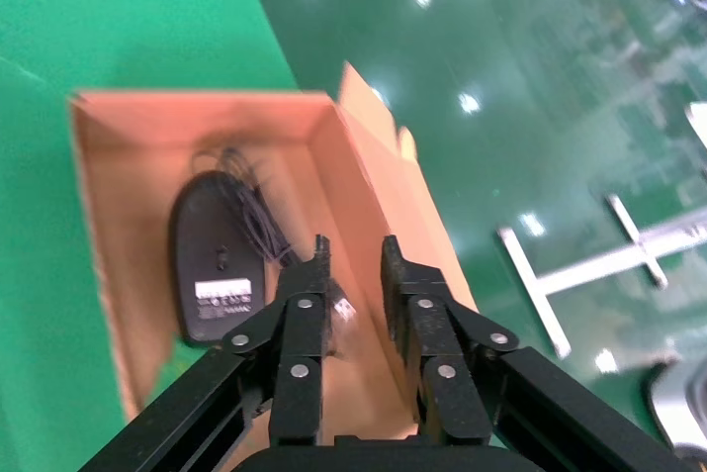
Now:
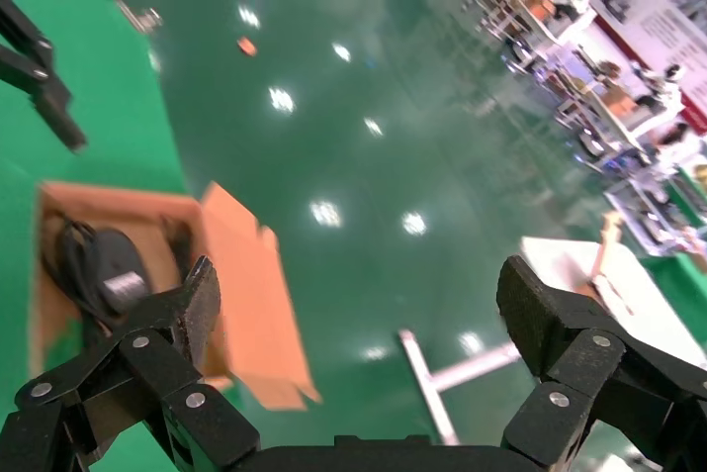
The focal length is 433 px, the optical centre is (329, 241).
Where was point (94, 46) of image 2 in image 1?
out of view
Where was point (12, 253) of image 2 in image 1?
[54, 238]
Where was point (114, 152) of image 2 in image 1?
[176, 34]
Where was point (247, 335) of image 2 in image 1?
hidden
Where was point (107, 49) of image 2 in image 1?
out of view
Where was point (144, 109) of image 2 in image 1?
out of view
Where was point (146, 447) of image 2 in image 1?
out of view
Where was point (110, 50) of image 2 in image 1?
out of view
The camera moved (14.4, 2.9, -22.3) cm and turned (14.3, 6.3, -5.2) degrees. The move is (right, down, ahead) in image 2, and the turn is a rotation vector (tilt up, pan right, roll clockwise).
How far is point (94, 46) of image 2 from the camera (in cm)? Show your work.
Match in image 1: out of view, so can't triangulate
Estimated depth ≈ 69.1 cm
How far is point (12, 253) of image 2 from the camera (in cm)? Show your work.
Match in image 1: (54, 238)
Lens distortion: small
With the camera's turn undone = (54, 238) rotated by (-14.3, -6.3, 5.2) degrees = (-30, 322)
Parallax in y = 322 - 253 = 69 px
Pixels from centre = 322 - 241 = 81 px
Depth = (focal length · move down - pixels from centre · move ahead) / parallax = (433 · 2.9 - 81 · (-22.3)) / 69 = (1255.7 - (-1806.3)) / 69 = 3062 / 69 = 44.4 cm
